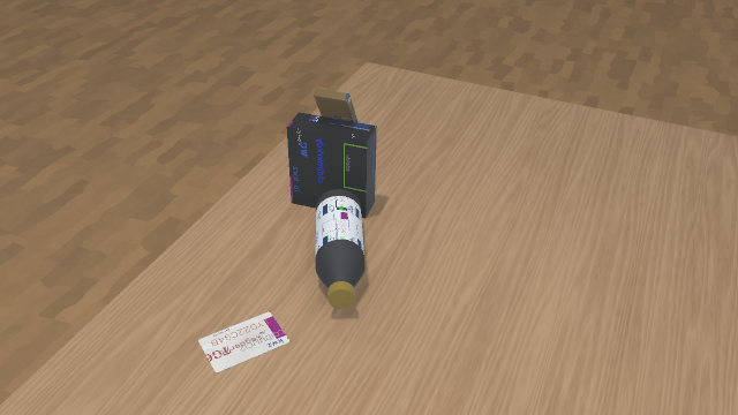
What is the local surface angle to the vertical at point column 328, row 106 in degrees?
31 degrees
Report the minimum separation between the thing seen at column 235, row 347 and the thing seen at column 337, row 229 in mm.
58mm
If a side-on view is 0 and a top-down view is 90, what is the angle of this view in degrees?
36 degrees
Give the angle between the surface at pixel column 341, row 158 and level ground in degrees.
90 degrees
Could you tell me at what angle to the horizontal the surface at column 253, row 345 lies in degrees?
0 degrees
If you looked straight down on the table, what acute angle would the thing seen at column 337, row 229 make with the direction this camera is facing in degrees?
4 degrees
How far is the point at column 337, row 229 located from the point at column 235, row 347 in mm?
180mm
